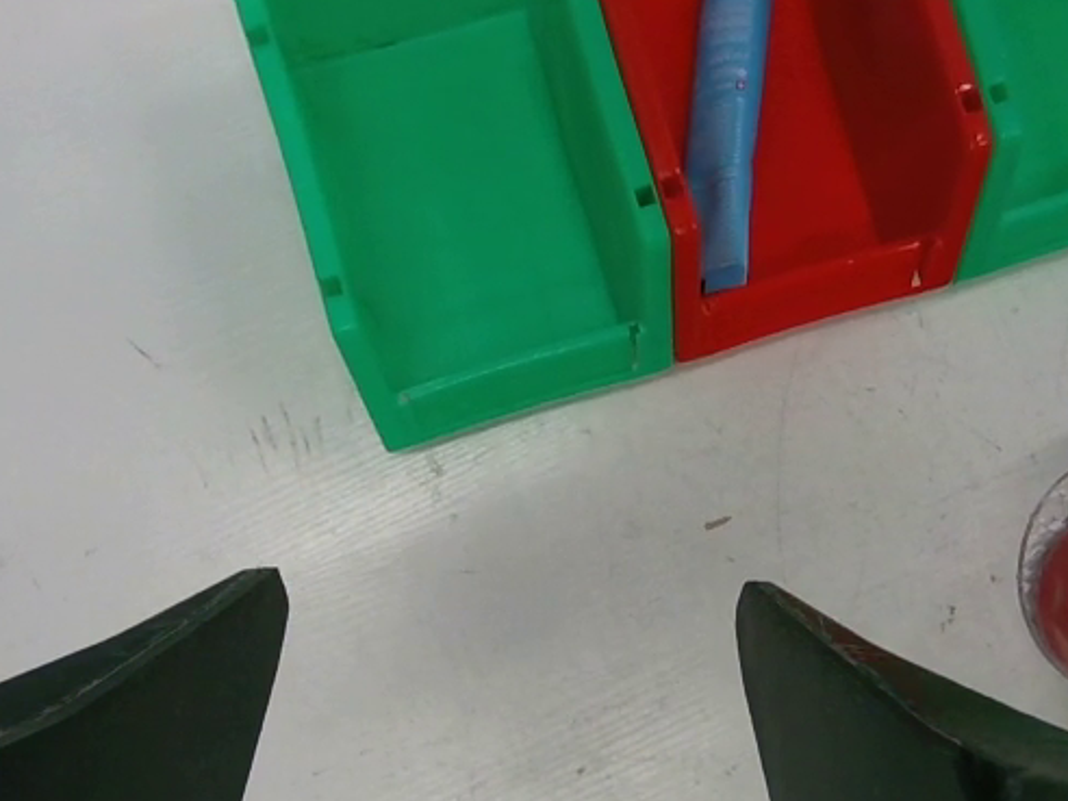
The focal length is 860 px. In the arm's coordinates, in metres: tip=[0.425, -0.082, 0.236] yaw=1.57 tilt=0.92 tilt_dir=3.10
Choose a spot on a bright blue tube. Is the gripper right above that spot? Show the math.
Bright blue tube: at (736, 16)
Spot straight below the gripper: (507, 552)
Error right in the picture ≈ 0.091 m
Error up in the picture ≈ 0.217 m
Picture right, in the arm's axes = (cos(yaw), sin(yaw)) = (cos(1.57), sin(1.57)) = (0.001, 1.000)
Picture up, in the arm's axes = (-sin(yaw), cos(yaw)) = (-1.000, 0.001)
Move = error right × picture right + error up × picture up = 0.091 × (0.001, 1.000) + 0.217 × (-1.000, 0.001) = (-0.217, 0.091) m
Target = tip + move = (0.425, -0.082) + (-0.217, 0.091) = (0.208, 0.009) m
Distance to move = √((-0.217)² + 0.091²) = 0.235 m
Lined up (within 0.02 m)? 0.235 ≥ 0.02, so no
